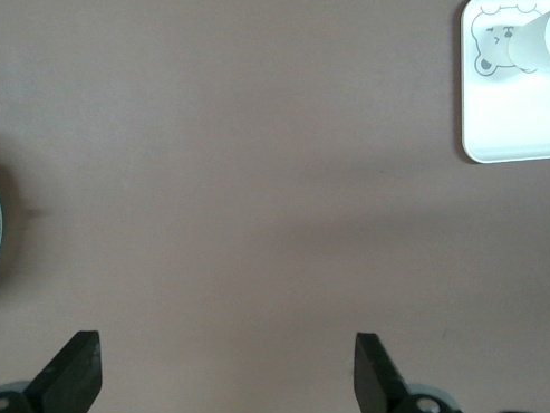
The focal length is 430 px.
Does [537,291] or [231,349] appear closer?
[231,349]

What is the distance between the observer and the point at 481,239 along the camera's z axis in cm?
62.2

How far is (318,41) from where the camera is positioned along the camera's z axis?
0.553 metres

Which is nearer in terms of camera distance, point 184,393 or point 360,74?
point 360,74

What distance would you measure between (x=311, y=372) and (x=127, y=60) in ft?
1.606

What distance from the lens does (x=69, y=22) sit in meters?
0.512

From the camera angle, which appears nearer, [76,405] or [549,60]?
[76,405]

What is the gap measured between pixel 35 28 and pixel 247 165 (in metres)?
0.312

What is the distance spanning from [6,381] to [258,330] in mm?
349

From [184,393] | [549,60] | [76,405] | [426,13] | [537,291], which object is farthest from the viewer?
[537,291]

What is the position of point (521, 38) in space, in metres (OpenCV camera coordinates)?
(0.313, -0.214, 0.553)

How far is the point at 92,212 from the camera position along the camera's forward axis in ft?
1.811

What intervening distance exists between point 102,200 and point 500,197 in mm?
543

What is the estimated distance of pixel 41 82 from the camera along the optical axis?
51.9 centimetres

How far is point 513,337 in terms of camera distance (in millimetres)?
652

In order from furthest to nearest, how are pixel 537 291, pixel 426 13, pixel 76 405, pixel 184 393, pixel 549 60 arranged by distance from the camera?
pixel 537 291 → pixel 184 393 → pixel 426 13 → pixel 549 60 → pixel 76 405

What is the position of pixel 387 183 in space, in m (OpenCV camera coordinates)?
(0.152, -0.031, 0.593)

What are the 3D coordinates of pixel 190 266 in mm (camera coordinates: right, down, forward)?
(-114, 80, 578)

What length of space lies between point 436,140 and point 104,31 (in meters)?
0.455

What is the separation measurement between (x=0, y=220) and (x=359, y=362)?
505mm

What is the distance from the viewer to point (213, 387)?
2.000 feet

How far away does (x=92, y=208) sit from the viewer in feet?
1.808

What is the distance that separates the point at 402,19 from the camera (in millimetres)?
561
